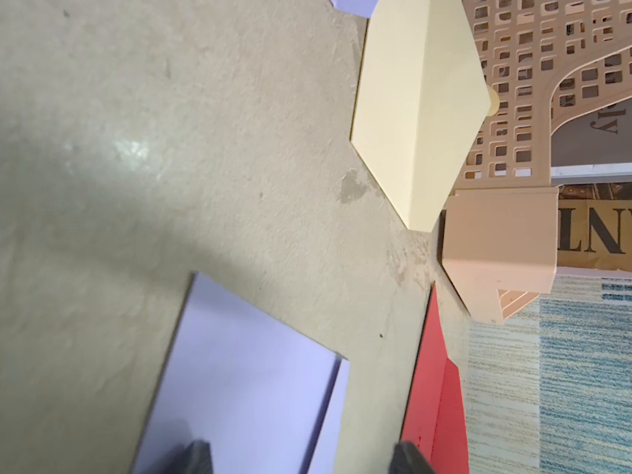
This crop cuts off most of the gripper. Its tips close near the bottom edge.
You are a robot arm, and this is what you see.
The TCP must translate sideways to align with the cream envelope at pixel 424,106, by 0.078m right.
The approach depth from the fingertips to the cream envelope at pixel 424,106 is about 0.200m.
